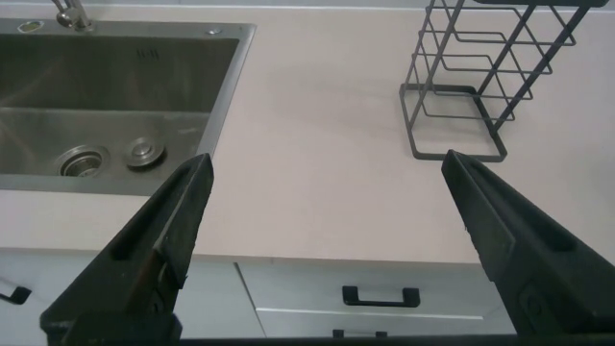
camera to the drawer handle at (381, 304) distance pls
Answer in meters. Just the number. 0.419
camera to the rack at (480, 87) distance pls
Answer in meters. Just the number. 0.462
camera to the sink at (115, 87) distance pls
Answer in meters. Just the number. 0.686
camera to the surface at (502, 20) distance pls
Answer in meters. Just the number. 0.679
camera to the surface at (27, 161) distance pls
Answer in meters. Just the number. 0.640
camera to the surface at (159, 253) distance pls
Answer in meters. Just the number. 0.082
